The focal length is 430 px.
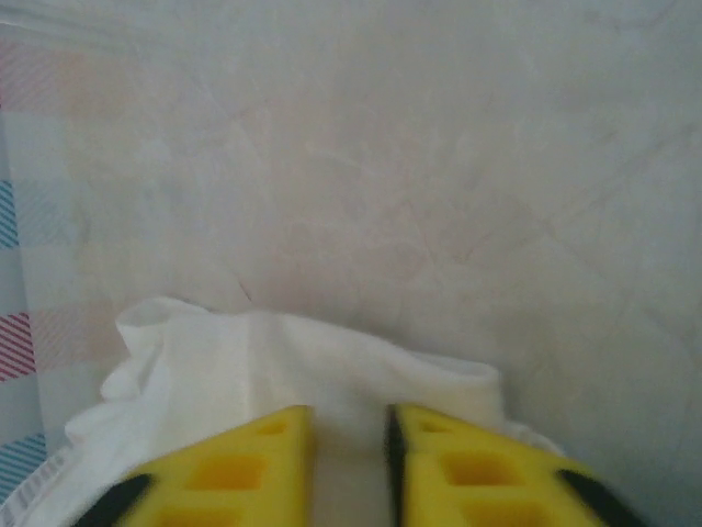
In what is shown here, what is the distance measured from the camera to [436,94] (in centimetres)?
8.6

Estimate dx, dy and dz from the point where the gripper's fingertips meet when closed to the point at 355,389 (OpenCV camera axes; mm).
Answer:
(1, -6, 7)

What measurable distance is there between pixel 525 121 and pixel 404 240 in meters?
0.035

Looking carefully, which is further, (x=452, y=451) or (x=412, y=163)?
(x=412, y=163)

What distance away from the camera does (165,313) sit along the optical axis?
0.188m

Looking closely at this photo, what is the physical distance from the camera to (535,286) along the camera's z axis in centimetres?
7.6

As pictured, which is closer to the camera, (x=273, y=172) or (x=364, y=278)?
(x=364, y=278)

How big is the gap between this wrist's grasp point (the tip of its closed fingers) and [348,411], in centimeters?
0.7

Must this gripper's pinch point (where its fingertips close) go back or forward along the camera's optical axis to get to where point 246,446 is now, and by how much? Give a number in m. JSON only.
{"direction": "back", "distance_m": 0.020}

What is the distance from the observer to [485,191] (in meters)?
0.081

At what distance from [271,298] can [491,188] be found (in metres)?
0.080

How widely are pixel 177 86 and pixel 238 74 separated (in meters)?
0.046

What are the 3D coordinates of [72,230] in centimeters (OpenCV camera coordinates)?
(-20.1, -2.6, 31.4)

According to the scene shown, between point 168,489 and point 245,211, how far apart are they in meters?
0.096

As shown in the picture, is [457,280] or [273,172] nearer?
[457,280]

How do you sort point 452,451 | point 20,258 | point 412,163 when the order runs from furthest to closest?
point 20,258
point 412,163
point 452,451

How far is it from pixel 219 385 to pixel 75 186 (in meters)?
0.247

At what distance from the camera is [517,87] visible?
0.075 m

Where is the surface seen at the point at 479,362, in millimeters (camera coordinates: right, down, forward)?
(27, 20, 86)

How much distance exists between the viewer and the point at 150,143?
19.3 centimetres

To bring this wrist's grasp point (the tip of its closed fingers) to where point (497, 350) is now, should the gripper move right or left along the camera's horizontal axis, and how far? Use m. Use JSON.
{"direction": "right", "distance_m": 0.028}

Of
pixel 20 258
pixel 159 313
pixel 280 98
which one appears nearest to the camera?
pixel 280 98

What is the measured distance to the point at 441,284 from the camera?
91 mm

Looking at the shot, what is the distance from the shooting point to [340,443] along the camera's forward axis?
3.93 inches

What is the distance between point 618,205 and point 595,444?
0.131ft

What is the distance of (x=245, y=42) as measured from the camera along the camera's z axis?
13.1cm

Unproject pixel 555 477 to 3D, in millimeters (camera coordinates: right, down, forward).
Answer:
(30, 31, 62)
